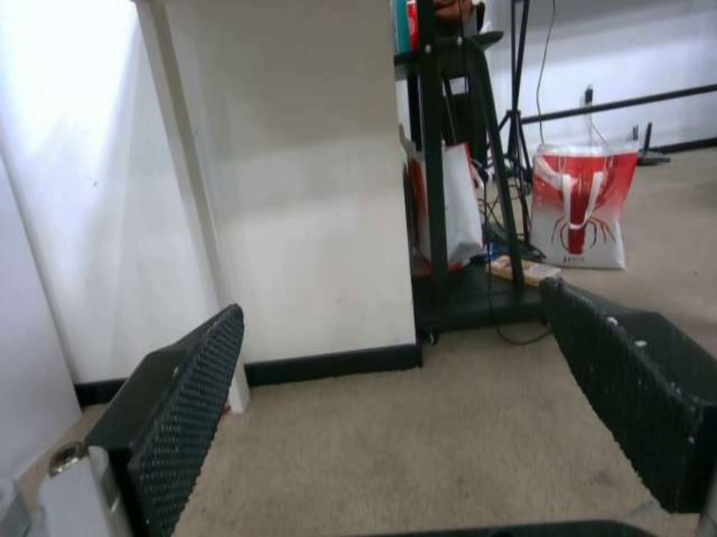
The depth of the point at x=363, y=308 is 903 millimeters.
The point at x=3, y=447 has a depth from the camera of 784 millimeters.
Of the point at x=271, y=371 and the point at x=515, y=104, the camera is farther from the point at x=515, y=104.
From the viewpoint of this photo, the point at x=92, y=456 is 65 millimeters away.
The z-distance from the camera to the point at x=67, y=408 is 936 millimeters.
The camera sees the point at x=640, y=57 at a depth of 2598 millimeters.
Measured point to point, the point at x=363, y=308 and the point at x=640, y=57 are 2912 millimeters apart.
